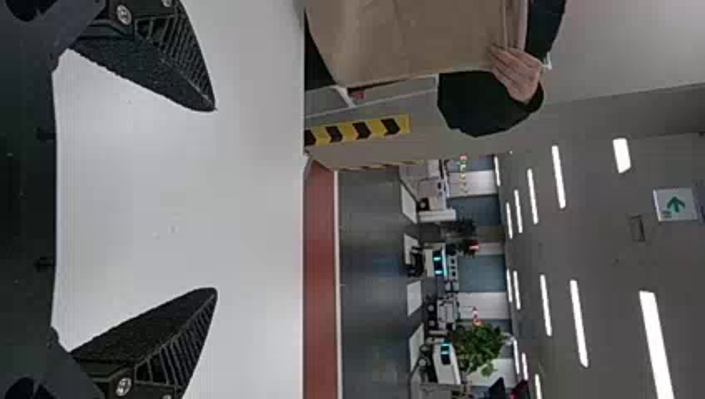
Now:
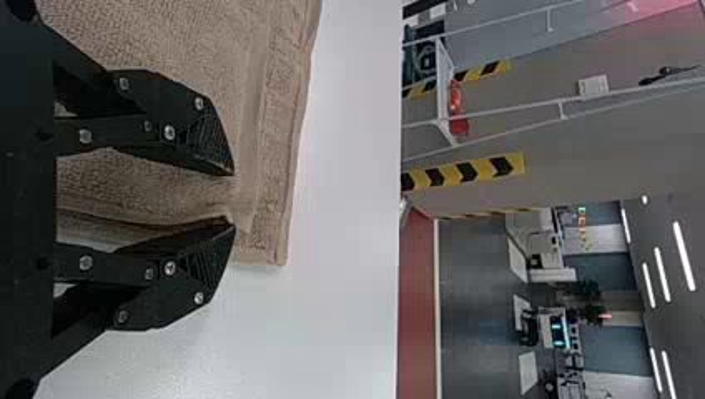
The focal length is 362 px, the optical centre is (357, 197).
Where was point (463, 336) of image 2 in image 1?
[359, 272]
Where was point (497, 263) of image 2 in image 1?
[391, 208]
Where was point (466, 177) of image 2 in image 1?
[361, 134]
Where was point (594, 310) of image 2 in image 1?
[469, 242]
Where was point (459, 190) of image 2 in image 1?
[356, 146]
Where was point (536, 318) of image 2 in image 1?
[422, 253]
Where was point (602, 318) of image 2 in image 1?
[473, 249]
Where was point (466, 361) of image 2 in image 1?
[362, 293]
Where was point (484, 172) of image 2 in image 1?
[376, 131]
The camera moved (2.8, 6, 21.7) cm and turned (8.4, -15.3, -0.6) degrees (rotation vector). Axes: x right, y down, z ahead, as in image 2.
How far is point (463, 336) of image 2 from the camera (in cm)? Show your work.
Same point in image 1: (359, 272)
Lens distortion: small
Corrected for the turn = (359, 272) rotated by (-8.4, 15.3, 0.6) degrees = (460, 335)
Parallax in x = 460 - 463 = -3 px, too small to triangulate
Depth by eye ~ 328.5 cm
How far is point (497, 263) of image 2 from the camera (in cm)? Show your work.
Same point in image 1: (391, 208)
Lens distortion: small
Corrected for the turn = (391, 208) rotated by (-8.4, 15.3, 0.6) degrees = (495, 265)
Parallax in x = 495 - 497 = -2 px, too small to triangulate
Depth by eye ~ 513.5 cm
